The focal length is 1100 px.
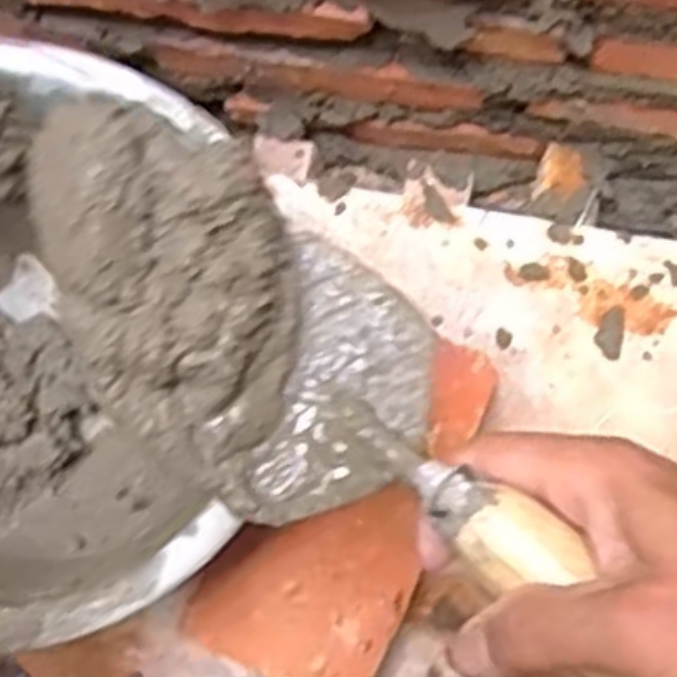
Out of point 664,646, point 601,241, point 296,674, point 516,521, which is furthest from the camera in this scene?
point 601,241

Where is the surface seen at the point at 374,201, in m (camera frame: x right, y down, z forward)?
(0.021, -0.081, 0.648)

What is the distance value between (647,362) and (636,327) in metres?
0.021

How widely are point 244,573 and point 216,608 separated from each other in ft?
0.070

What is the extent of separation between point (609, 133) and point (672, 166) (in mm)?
54

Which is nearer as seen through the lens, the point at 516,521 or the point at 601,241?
the point at 516,521

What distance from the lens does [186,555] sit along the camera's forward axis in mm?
442

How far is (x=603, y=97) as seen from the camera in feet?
1.897

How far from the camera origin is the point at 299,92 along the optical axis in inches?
25.18

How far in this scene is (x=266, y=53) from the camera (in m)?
0.591

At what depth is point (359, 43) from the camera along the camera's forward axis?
574 mm

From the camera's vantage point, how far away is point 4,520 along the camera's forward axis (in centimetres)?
58.4

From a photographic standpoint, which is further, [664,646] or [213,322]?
[213,322]

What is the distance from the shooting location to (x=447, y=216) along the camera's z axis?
0.639 metres

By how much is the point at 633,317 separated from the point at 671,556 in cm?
33.8

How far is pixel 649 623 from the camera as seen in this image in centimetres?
29.0

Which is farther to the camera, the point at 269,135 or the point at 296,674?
the point at 269,135

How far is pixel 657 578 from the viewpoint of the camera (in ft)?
0.969

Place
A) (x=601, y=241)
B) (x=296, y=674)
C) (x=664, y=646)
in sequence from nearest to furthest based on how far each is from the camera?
(x=664, y=646) → (x=296, y=674) → (x=601, y=241)

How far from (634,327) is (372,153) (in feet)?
0.655

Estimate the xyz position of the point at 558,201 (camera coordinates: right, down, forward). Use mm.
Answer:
(130, -81, 643)

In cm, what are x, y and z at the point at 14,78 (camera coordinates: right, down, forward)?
(-14.3, -11.5, 48.6)

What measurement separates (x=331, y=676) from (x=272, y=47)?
32.2 cm
